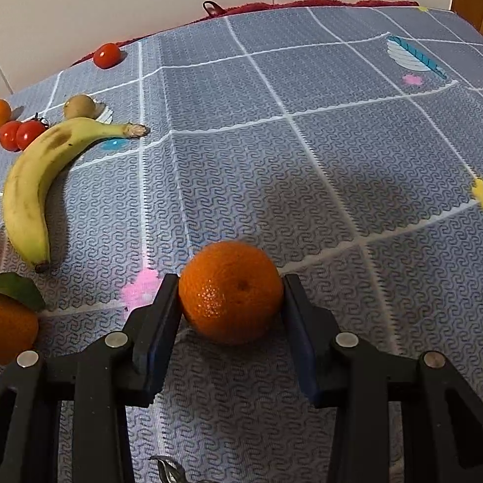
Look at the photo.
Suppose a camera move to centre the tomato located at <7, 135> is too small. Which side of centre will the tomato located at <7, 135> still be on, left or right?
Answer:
Left.
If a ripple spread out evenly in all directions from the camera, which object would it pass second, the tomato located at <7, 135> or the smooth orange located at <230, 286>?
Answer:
The tomato.
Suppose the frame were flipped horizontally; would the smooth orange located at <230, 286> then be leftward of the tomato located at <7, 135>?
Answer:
Yes.
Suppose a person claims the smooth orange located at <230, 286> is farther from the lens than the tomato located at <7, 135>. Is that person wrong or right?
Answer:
Wrong.
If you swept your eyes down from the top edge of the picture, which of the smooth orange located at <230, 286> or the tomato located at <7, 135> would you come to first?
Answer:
The tomato.
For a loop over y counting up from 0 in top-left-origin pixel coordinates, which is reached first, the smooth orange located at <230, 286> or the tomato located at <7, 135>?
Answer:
The tomato.
